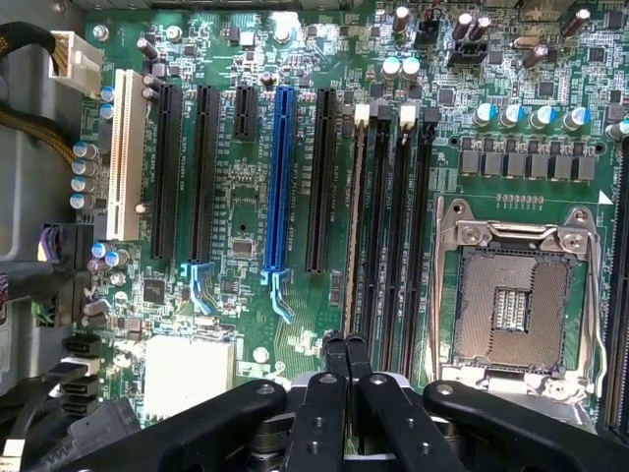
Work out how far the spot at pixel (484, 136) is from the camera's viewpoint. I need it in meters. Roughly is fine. From the lens, the spot at pixel (484, 136) is about 0.19 m away.
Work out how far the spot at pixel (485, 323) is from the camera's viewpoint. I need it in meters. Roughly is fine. From the lens, the spot at pixel (485, 323) is about 0.19 m away.
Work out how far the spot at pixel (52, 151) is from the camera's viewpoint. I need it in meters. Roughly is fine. From the lens, the spot at pixel (52, 151) is about 0.20 m away.
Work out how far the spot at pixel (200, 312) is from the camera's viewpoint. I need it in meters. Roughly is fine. From the lens, the spot at pixel (200, 312) is about 0.21 m away.
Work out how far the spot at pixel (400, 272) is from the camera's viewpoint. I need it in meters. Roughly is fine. From the lens, the spot at pixel (400, 272) is about 0.19 m away.
